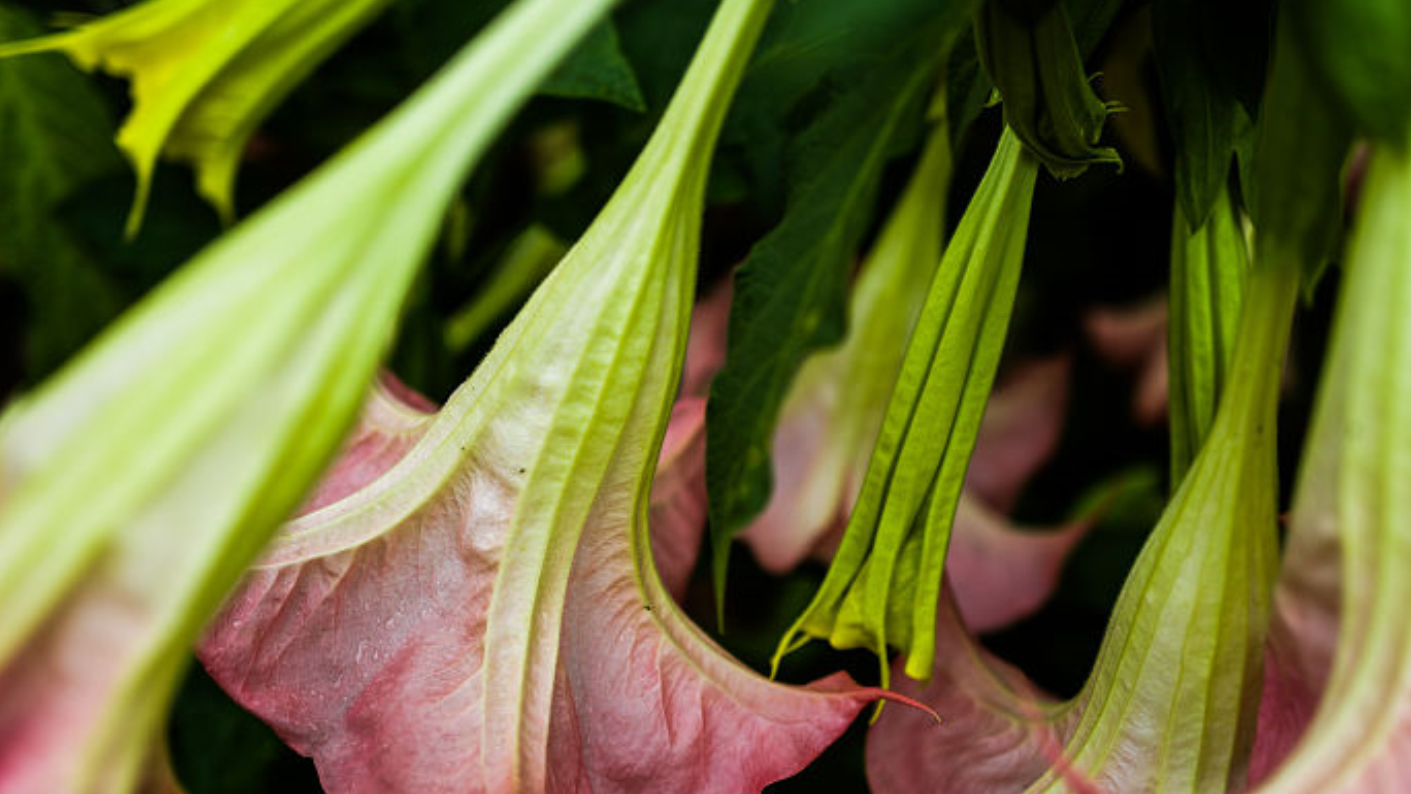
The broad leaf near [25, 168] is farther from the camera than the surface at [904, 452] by 233mm.
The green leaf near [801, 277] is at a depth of 452mm.
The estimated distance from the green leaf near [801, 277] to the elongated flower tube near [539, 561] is 97mm.
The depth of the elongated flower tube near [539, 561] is 402mm.
